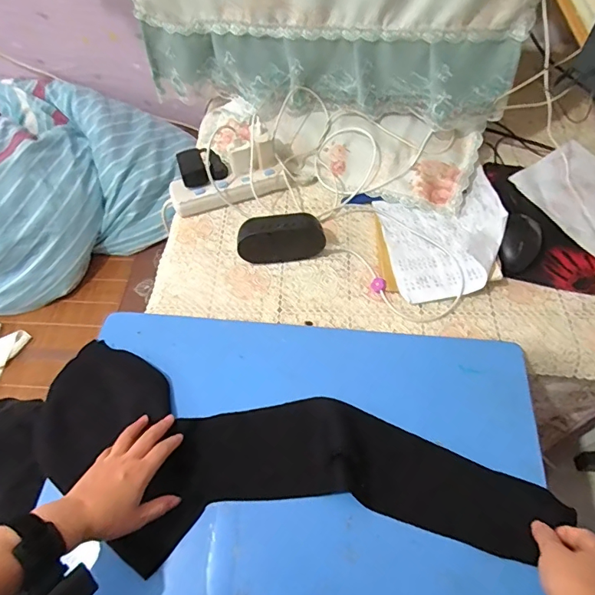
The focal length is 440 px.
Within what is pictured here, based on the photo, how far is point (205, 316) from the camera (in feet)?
2.246

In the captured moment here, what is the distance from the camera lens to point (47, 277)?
105.5 cm

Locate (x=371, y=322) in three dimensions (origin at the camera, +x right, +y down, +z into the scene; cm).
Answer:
(11.2, 3.8, 67.0)

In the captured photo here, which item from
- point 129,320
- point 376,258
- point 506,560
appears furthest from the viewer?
point 376,258

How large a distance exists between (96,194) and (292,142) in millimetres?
546

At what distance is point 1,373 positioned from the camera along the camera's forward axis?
3.325 ft

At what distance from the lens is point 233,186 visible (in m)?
0.774

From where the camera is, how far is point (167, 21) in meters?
0.771

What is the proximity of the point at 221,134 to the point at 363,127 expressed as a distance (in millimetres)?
285

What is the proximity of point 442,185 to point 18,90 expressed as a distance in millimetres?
1196

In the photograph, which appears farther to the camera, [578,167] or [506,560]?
[578,167]

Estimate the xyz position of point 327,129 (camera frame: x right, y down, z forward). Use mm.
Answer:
(57, -314, 832)

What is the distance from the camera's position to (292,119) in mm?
854

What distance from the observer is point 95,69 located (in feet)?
4.253

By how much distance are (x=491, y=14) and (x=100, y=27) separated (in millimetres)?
1041

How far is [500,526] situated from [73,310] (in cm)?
101.5

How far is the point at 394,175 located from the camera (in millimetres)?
793

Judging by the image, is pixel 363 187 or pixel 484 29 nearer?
pixel 484 29

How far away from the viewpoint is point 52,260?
104.2 cm

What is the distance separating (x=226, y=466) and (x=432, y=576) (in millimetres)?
259

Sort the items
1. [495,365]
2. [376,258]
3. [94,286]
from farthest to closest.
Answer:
1. [94,286]
2. [376,258]
3. [495,365]

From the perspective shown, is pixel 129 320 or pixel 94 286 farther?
pixel 94 286

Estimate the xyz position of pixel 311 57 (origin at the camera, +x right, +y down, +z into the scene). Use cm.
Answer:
(2.5, -41.6, 76.9)
